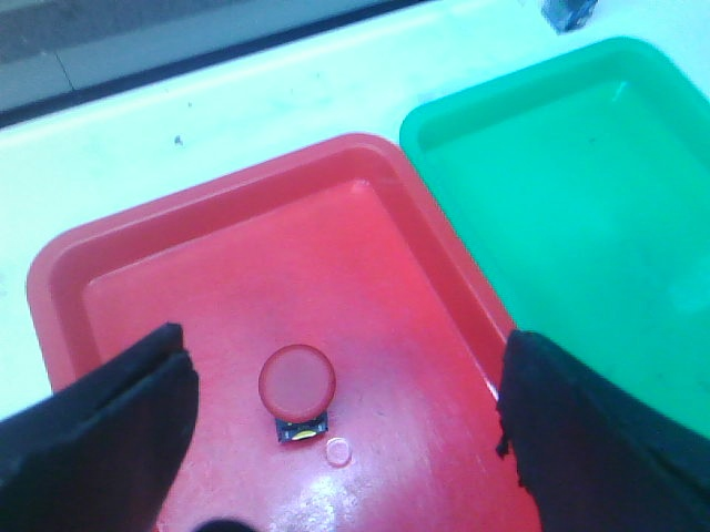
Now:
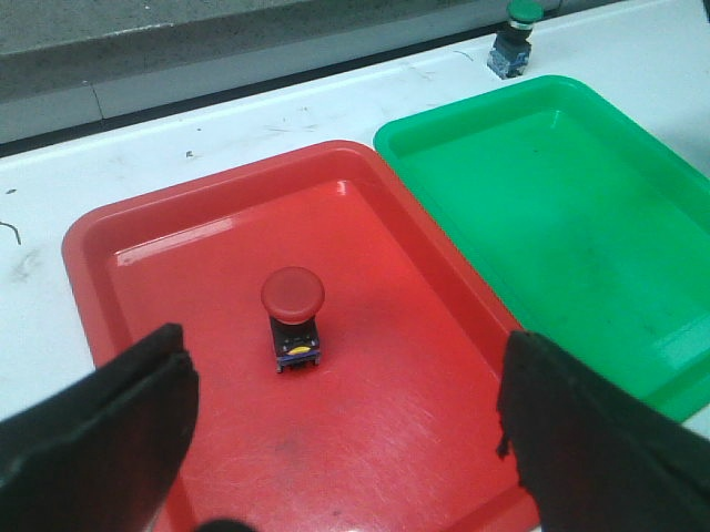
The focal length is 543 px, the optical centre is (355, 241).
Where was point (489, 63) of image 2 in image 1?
[544, 10]
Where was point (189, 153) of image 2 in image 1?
[177, 139]
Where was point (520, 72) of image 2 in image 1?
[582, 25]
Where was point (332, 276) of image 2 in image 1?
[343, 312]
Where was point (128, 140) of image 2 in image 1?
[103, 118]
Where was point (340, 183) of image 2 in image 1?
[355, 183]
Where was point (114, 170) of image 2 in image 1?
[88, 161]
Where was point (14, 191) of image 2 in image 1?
out of view
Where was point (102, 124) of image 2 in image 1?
[73, 96]
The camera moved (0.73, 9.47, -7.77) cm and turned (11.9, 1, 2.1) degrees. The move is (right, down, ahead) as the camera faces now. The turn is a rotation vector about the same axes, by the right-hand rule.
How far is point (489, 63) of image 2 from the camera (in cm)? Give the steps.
Match in image 1: (544, 10)
Lens distortion: small
Without the rotation = (544, 10) rotated by (-11.9, -1, -2.1) degrees = (516, 129)
Disparity in y = 129 - 63 = 66 px
Pixels from centre = 129 - 241 = -112 px
Depth = (focal length × move down - pixels from centre × move ahead) / disparity = (543 × 9.47 - (-112) × (-7.77)) / 66 = (5142.21 - 870.24) / 66 = 4271.97 / 66 = 64.7 cm
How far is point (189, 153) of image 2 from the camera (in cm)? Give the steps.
Match in image 1: (177, 139)
Lens distortion: small
Without the rotation = (177, 139) rotated by (-11.9, -1, -2.1) degrees = (168, 259)
Disparity in y = 259 - 153 = 106 px
Pixels from centre = 259 - 241 = 18 px
Depth = (focal length × move down - pixels from centre × move ahead) / disparity = (543 × 9.47 - 18 × (-7.77)) / 106 = (5142.21 - (-139.86)) / 106 = 5282.07 / 106 = 49.8 cm
